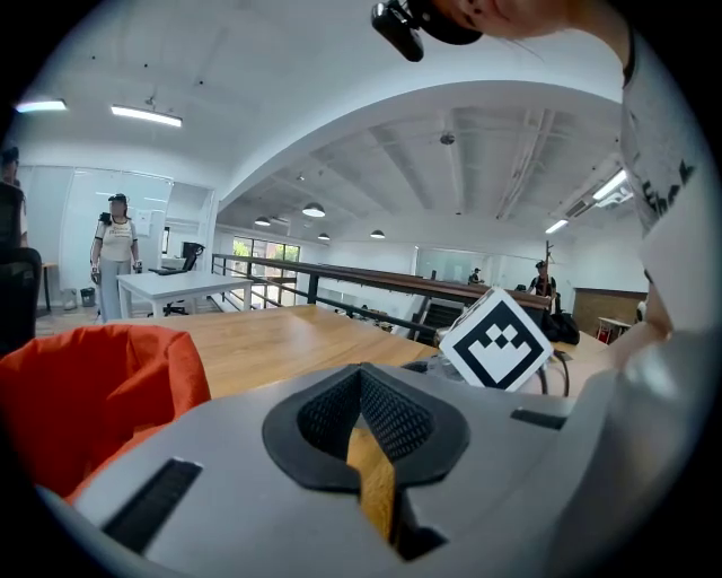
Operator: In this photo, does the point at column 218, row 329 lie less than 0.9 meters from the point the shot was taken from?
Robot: yes
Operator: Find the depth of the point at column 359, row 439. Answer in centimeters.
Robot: approximately 21.2 centimeters
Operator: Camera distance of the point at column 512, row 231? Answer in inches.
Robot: approximately 171.8 inches
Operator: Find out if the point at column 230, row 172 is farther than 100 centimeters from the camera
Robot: yes
